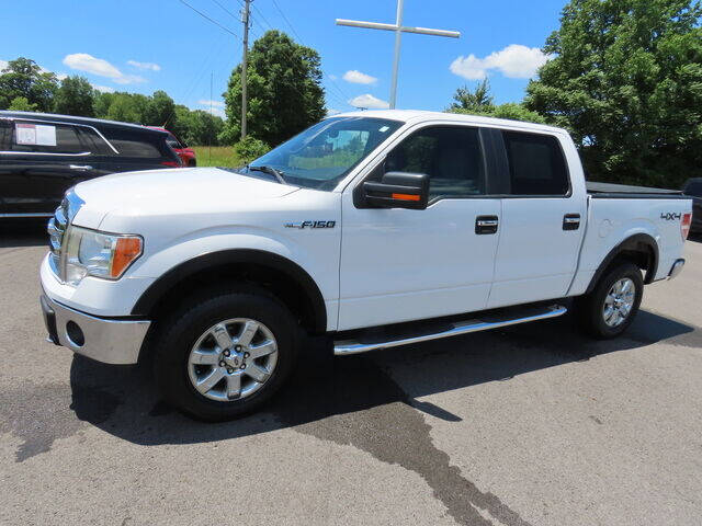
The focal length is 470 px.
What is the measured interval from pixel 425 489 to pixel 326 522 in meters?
0.56

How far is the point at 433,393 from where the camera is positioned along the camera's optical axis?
11.3 feet

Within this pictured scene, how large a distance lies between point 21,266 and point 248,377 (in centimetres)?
447

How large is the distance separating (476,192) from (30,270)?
525 cm

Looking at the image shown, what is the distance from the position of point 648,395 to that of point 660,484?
1.23 m

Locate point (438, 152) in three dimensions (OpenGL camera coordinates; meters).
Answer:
(0.63, 0.79, -3.42)

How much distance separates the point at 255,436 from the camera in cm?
279

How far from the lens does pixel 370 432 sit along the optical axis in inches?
114

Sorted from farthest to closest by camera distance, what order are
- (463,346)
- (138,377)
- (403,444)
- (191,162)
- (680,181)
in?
(680,181)
(191,162)
(463,346)
(138,377)
(403,444)

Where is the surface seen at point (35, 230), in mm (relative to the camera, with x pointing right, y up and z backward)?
(-5196, 533, -7809)

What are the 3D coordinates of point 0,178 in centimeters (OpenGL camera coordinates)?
(-481, 117, -651)

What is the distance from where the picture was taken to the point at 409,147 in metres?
3.23

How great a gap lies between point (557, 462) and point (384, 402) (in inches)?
43.8

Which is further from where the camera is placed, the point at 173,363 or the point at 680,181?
the point at 680,181

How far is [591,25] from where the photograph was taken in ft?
78.7

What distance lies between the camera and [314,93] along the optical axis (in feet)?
181

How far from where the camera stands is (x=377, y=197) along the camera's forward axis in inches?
113

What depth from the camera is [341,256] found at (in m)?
2.95

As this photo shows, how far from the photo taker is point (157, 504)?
2219mm

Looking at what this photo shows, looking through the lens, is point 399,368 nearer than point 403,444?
No

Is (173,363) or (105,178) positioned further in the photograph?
(105,178)

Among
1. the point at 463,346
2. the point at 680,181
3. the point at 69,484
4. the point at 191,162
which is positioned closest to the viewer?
the point at 69,484

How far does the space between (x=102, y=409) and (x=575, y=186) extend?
3.92 metres
